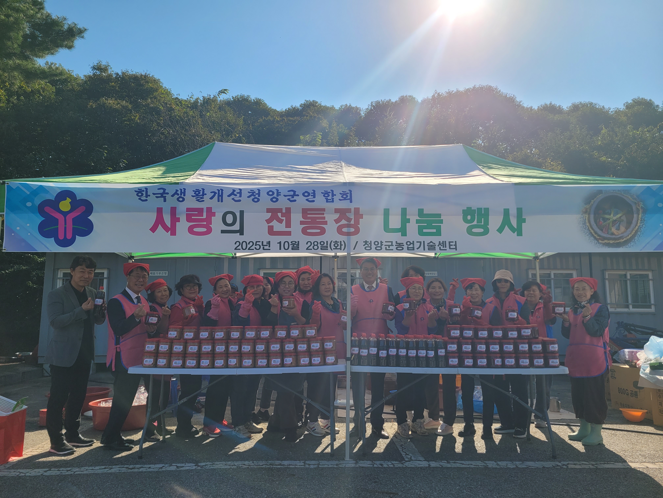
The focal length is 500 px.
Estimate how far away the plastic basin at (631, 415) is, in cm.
557.7
